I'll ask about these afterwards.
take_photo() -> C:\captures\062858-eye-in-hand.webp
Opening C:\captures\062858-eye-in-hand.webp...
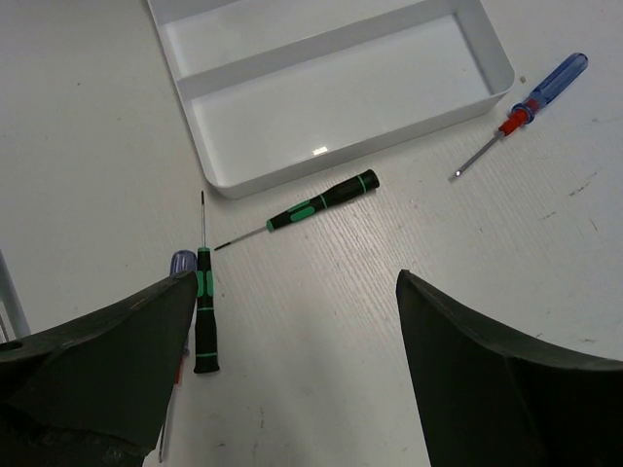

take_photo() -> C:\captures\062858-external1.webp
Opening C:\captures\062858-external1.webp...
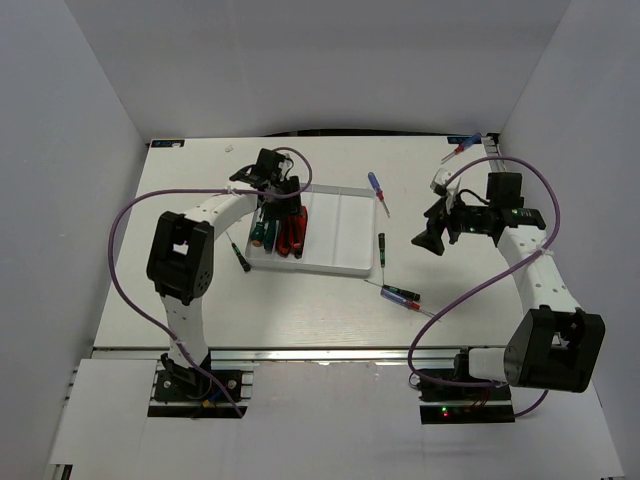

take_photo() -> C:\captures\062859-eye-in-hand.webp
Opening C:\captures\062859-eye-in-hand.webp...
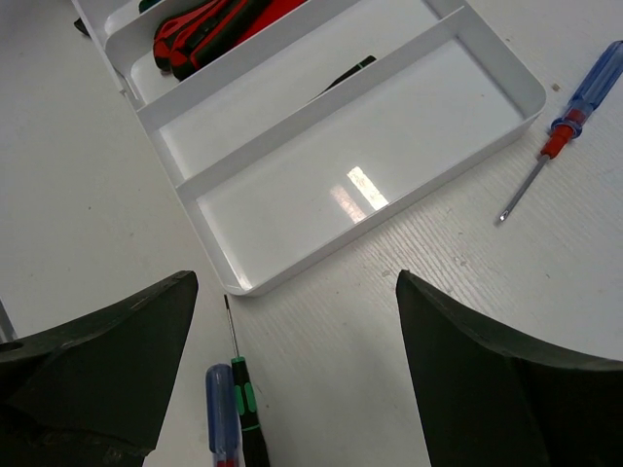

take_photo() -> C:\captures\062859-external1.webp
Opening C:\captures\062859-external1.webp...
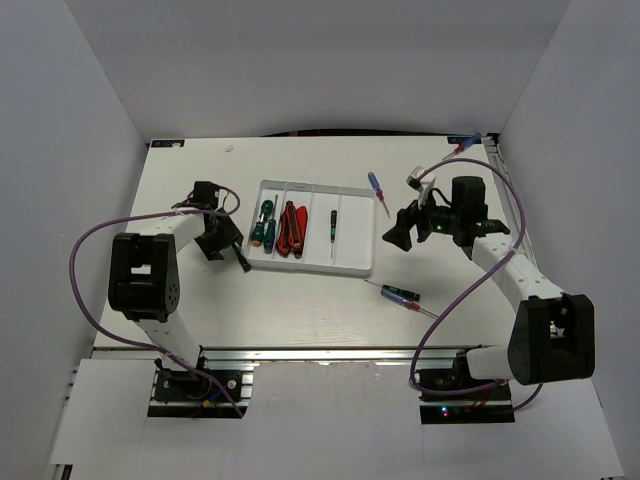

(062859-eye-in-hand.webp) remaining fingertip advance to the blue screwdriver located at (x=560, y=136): 14.9 cm.
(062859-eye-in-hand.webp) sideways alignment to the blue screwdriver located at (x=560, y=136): Right 18.5 cm.
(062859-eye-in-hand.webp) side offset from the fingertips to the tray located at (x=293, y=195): Left 1.0 cm.
